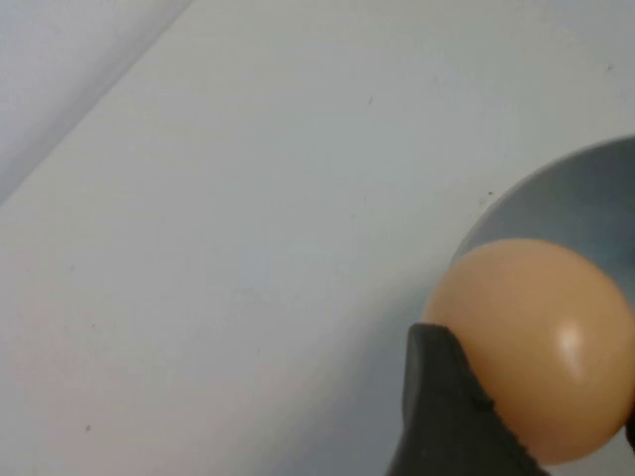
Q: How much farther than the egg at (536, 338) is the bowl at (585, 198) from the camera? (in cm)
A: By about 8 cm.
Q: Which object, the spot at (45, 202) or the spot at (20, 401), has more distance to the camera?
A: The spot at (45, 202) lies farther out.
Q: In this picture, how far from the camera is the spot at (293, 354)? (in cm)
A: Maybe 24 cm.
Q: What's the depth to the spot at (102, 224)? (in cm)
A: The depth is 33 cm.
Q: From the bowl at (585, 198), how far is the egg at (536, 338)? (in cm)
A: 10 cm
